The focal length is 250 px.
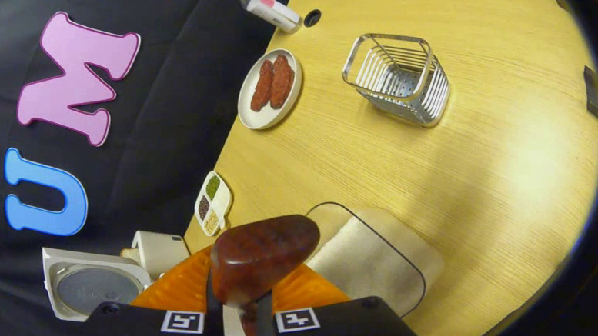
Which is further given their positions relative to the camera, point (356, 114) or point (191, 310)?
point (356, 114)

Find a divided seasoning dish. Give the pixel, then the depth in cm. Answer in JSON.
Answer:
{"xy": [213, 203], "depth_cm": 62.2}

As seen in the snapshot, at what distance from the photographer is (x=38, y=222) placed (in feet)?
1.422

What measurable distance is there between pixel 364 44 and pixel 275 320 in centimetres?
45.6

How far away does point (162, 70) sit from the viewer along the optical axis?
21.68 inches

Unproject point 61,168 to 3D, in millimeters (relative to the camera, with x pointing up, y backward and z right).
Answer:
(-30, -453, -652)

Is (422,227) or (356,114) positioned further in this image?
(356,114)

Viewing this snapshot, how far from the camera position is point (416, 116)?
27.2 cm

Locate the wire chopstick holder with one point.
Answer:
(396, 78)

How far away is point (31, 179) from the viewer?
39.1 cm

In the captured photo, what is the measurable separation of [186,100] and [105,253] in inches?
26.49

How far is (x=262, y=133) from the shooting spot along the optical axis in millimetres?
564

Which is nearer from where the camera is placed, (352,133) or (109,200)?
(352,133)

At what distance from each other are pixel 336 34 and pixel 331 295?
19.72 inches

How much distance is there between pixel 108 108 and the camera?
49.5 cm

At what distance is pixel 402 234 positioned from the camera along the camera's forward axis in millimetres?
288

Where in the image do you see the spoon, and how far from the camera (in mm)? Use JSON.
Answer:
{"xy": [262, 255], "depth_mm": 72}

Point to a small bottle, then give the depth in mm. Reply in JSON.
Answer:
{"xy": [265, 8], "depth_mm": 434}

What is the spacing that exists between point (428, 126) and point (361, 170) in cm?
12.5

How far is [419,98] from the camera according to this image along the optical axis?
23.9 cm

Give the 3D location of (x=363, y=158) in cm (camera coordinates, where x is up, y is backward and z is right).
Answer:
(1.5, -36.9, 9.9)
